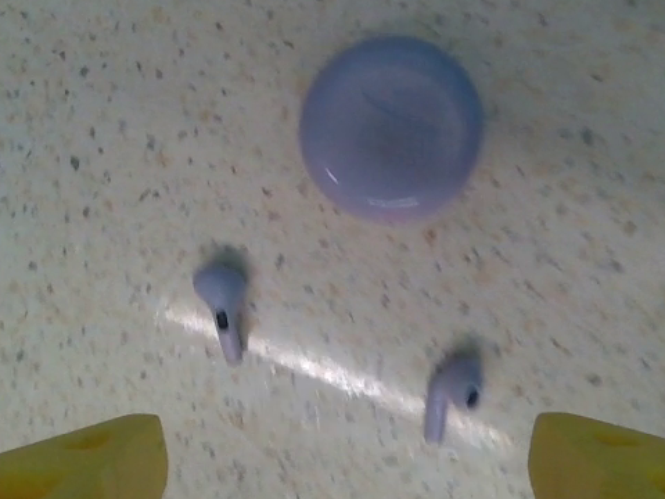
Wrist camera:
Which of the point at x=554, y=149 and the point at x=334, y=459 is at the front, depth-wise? the point at x=554, y=149
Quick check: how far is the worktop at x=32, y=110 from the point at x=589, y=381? ~195 millimetres
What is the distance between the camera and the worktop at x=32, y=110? ~171 millimetres
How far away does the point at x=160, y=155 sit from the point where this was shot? ~169 millimetres
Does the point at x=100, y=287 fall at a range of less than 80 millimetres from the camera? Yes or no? no
